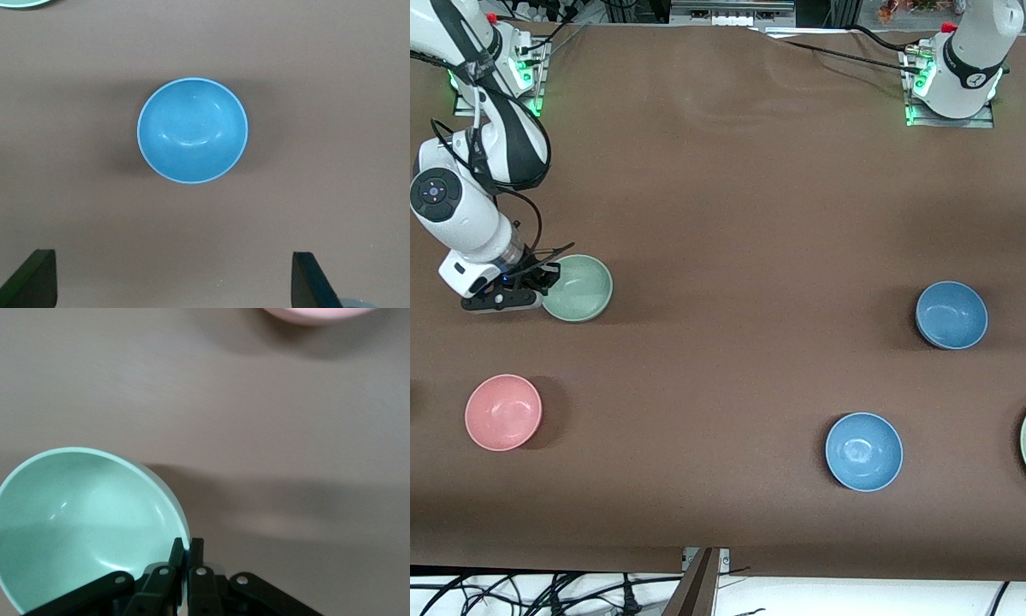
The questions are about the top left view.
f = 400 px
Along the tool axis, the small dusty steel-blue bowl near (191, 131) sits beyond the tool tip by 36.2 cm.
